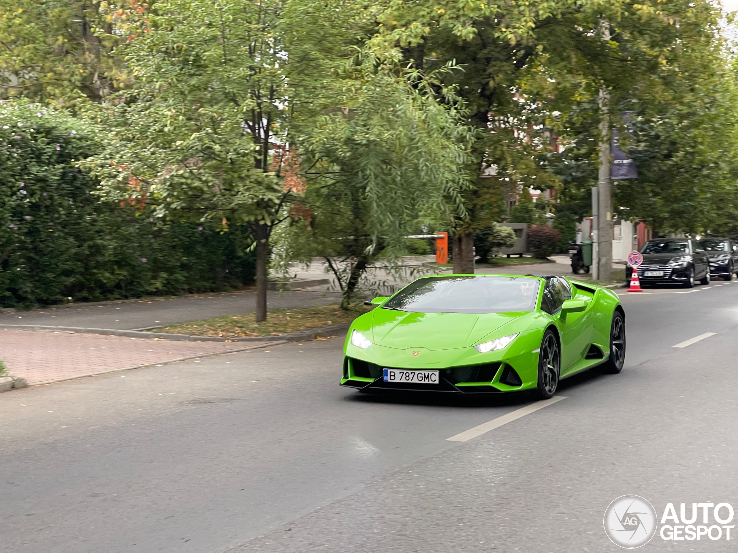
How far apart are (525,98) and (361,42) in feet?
18.4

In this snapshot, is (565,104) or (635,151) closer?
(565,104)

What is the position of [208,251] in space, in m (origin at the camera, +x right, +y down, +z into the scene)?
(-3.99, -0.62, 22.36)

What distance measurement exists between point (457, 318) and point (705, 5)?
12.8 meters

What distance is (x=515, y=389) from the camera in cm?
799

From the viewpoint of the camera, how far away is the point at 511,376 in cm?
800

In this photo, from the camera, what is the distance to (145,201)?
14.6 meters

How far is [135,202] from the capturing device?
52.8 feet

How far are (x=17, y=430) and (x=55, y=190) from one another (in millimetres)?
11222

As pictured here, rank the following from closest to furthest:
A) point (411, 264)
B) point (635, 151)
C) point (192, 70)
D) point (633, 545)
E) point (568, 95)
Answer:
1. point (633, 545)
2. point (192, 70)
3. point (411, 264)
4. point (568, 95)
5. point (635, 151)

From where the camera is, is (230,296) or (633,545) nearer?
(633,545)

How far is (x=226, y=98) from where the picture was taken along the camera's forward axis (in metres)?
13.6

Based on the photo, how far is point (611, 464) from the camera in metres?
6.02

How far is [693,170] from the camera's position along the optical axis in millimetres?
30406

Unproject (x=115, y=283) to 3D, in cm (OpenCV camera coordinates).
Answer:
(-561, 16, 1986)

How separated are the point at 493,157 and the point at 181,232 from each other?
7.73m

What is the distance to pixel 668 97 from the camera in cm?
1942

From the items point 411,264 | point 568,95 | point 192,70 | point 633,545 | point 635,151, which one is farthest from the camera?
point 635,151

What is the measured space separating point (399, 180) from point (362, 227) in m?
1.87

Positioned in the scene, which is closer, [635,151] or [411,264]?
[411,264]

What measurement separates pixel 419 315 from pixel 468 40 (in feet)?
30.8

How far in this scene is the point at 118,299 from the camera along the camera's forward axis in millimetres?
19844

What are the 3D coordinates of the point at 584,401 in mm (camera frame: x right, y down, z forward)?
(2041, 1182, 8500)
